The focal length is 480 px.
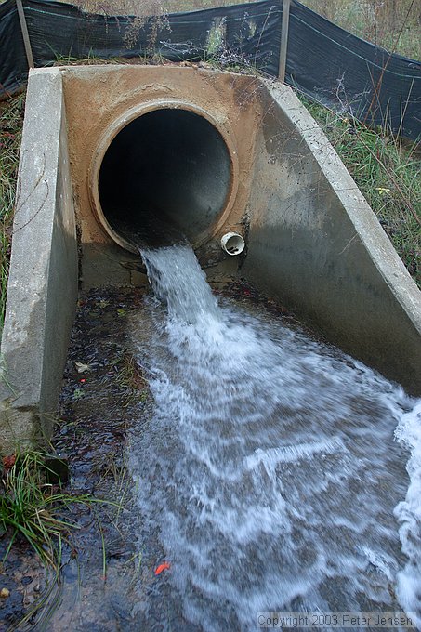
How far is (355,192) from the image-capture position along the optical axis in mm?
4305

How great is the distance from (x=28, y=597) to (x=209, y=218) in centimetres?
446

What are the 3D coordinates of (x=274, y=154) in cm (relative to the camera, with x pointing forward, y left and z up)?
(513, -69, 174)

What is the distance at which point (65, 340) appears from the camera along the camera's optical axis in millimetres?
3881

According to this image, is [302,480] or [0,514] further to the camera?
[302,480]

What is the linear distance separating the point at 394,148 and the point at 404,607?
5.18m

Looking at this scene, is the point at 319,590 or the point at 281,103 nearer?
the point at 319,590

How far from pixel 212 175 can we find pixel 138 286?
5.47 feet

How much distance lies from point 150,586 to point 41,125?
370 centimetres

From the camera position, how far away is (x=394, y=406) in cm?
367

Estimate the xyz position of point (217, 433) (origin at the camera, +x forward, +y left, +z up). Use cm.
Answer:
(334, -5, -83)

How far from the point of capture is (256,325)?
485cm

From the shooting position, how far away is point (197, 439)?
3.28 m

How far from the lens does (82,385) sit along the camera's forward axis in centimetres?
370

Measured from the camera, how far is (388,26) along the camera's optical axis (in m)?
7.22

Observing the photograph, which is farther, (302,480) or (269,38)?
(269,38)

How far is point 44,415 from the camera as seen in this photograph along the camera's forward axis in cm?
281

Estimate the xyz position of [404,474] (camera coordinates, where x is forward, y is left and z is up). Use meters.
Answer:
(3.06, -1.25, -1.02)

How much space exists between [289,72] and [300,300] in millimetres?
3189

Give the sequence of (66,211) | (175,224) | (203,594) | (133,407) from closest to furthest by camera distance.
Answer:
(203,594), (133,407), (66,211), (175,224)

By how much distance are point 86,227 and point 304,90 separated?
3.33 metres

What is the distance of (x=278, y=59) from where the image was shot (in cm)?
602

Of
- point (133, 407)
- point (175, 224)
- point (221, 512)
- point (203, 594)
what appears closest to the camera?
point (203, 594)
